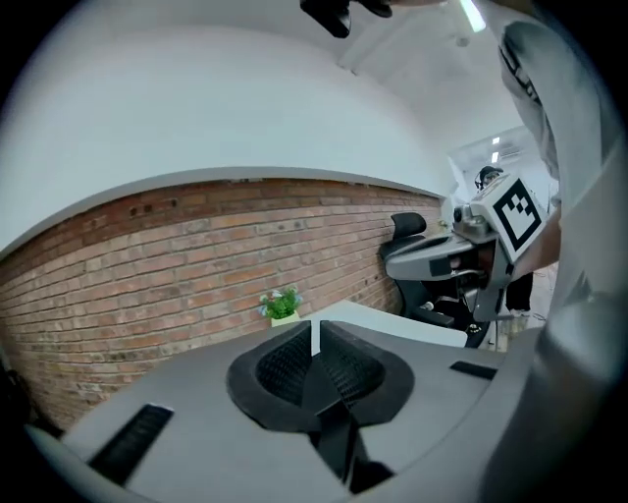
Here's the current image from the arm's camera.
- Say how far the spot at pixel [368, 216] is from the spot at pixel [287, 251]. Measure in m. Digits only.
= 0.68
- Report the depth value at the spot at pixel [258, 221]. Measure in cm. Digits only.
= 67
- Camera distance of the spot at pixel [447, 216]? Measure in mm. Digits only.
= 1628
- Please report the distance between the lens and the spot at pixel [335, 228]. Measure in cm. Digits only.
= 89
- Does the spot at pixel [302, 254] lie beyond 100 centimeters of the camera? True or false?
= False
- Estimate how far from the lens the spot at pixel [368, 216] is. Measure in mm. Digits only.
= 1056
